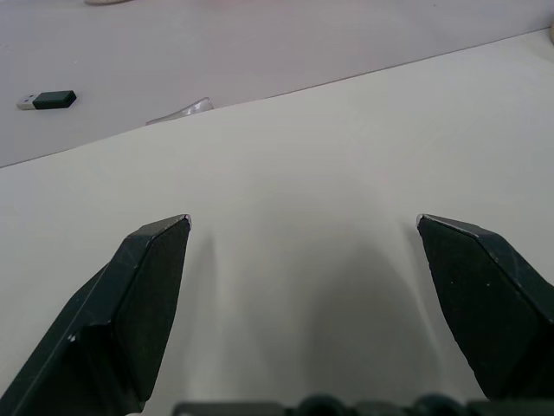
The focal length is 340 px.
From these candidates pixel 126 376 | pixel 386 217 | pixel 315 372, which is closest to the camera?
pixel 126 376

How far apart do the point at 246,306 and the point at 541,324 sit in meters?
0.07

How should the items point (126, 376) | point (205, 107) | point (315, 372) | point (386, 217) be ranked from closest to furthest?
1. point (126, 376)
2. point (315, 372)
3. point (386, 217)
4. point (205, 107)

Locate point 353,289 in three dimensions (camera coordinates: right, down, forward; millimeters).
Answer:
(24, 25, 106)

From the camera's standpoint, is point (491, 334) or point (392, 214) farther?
point (392, 214)

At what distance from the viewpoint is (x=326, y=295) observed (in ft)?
0.35

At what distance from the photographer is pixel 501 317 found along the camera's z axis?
6.5 cm

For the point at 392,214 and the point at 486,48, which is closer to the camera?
the point at 392,214

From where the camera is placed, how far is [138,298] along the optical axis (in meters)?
0.07

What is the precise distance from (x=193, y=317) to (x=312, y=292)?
3.8 centimetres

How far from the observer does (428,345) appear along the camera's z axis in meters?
0.09

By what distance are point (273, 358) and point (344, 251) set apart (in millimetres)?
42

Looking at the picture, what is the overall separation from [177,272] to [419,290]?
0.234 ft

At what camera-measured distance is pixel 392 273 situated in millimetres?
109

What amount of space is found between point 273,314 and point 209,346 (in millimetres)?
21

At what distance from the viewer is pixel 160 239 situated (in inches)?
3.06

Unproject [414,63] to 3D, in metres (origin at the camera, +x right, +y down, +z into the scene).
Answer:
(0.085, -0.090, 0.207)

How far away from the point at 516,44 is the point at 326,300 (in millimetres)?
220

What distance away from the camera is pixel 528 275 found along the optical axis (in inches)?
2.53

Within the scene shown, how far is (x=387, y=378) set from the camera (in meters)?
0.09

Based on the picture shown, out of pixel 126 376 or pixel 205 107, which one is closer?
pixel 126 376

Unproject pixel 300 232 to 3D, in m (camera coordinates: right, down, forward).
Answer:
(0.009, 0.008, 0.123)

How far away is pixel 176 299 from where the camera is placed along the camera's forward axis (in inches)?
3.43
